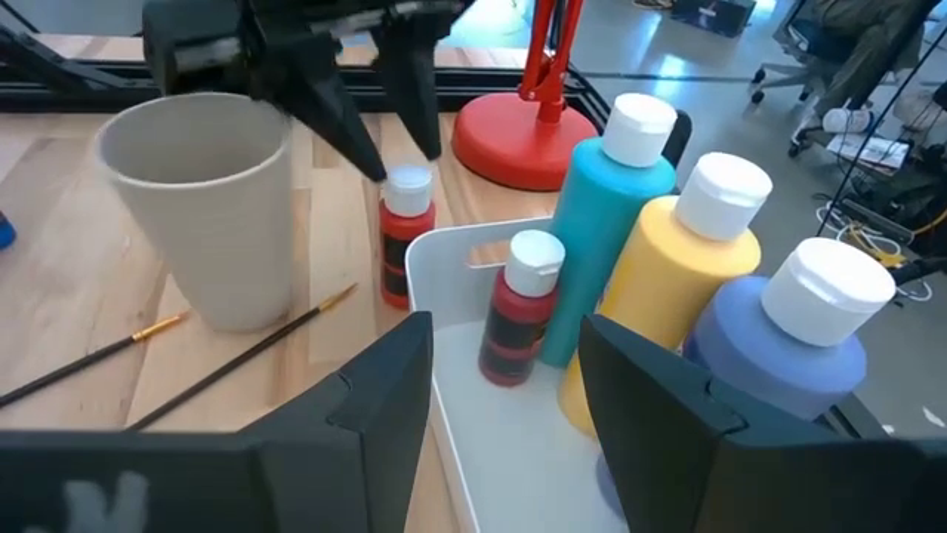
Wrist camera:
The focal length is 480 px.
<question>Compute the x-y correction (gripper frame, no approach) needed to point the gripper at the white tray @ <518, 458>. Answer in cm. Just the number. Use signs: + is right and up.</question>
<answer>[+1.6, -13.2]</answer>
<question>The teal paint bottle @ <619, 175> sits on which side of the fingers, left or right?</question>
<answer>right</answer>
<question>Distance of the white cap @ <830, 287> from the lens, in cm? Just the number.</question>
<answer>13.7</answer>
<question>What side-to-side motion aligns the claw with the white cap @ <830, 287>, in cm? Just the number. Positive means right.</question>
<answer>+9.4</answer>
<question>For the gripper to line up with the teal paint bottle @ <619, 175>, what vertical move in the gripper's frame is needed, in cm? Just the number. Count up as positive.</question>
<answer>+2.0</answer>
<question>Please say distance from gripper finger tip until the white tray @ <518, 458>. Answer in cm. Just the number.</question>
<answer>17.3</answer>
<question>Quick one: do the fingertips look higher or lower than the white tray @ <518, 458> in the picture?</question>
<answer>higher</answer>
